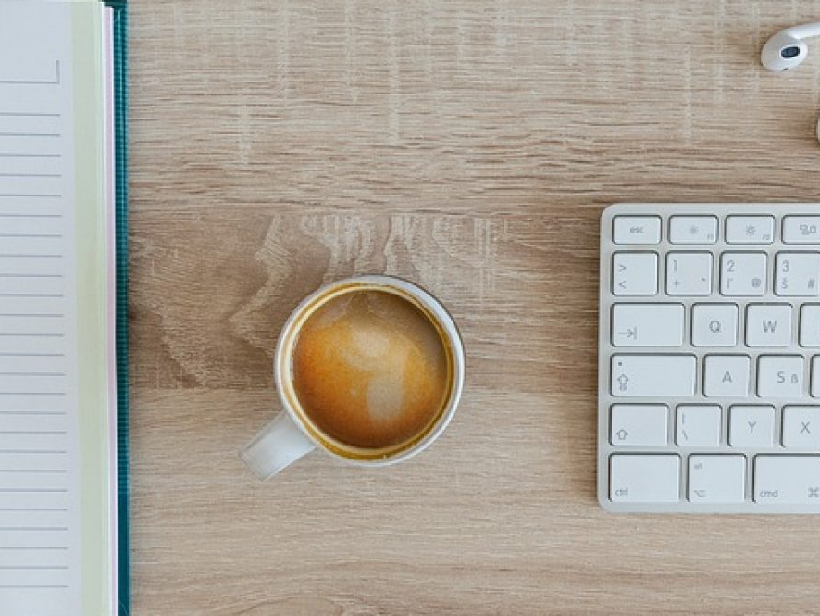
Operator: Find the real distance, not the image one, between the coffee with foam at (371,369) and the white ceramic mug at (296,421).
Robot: 1.2 inches
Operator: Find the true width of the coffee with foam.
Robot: 2.2 inches
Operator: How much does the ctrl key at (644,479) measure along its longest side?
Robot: 1.0 inches
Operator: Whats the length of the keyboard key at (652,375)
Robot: 1.1 inches
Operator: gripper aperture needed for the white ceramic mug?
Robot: 2.4 inches
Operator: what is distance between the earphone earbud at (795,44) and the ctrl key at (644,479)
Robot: 6.2 inches
